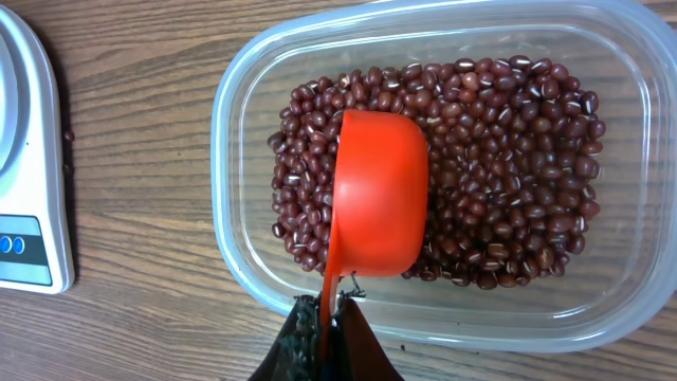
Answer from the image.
please estimate depth for point (241,282)
Tell me briefly.
From the lens, point (241,282) is about 0.139 m away.
Determine the distance from point (596,322) to point (128,350). Tell me briefly.
Taking depth into account, point (596,322) and point (128,350) are 0.305 m apart.
distance camera point (75,165)
Tell me briefly.
The range from the camera to point (75,165) is 0.261 m.
Is point (500,129) further back in the scene than point (128,350)?
no
Is the distance from the camera to point (554,187) greater than the distance to point (596,322)?
no
